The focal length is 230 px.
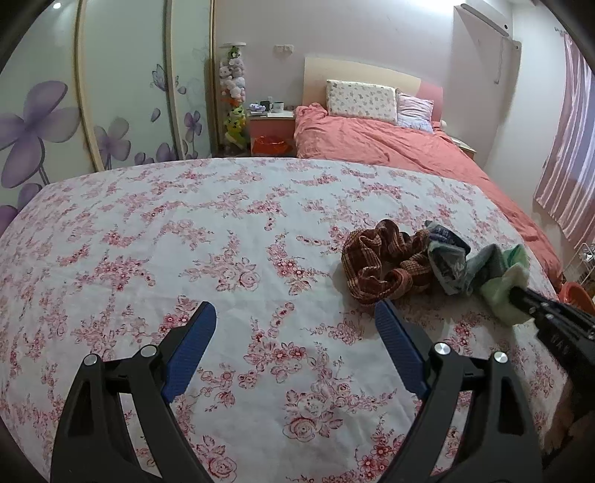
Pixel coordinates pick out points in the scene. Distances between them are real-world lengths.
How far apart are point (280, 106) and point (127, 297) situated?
7.195ft

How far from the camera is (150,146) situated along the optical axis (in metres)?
1.093

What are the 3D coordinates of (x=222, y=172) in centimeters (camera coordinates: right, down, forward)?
(-11.5, -10.9, 33.4)

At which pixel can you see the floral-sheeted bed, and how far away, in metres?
(186, 223), 0.239 metres

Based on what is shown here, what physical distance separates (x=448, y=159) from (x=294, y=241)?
1.669m

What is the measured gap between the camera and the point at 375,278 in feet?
0.553

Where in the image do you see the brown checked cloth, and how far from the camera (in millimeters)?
(383, 260), 193 millimeters

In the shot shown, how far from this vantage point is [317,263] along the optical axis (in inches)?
8.15

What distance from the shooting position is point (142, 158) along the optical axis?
1.040m

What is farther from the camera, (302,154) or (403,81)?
(403,81)

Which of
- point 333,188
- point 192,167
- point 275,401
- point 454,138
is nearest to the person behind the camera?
point 275,401

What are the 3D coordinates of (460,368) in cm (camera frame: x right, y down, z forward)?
(5.6, 4.4, 5.5)

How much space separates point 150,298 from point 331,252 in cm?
17.3

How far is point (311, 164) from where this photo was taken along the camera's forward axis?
1.204ft

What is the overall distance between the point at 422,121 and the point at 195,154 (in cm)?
215.7

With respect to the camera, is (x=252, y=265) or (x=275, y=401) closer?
(x=275, y=401)

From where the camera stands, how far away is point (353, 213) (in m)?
0.268

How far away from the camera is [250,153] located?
2061 mm

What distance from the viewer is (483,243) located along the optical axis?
0.245 meters
